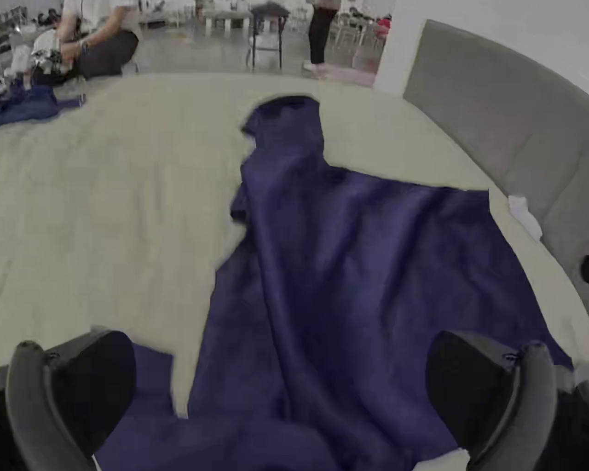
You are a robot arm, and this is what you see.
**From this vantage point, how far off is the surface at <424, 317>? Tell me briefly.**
Depth: 12.1 inches.

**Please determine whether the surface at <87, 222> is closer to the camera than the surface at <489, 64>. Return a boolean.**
True

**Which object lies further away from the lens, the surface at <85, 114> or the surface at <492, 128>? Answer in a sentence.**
The surface at <492, 128> is further.

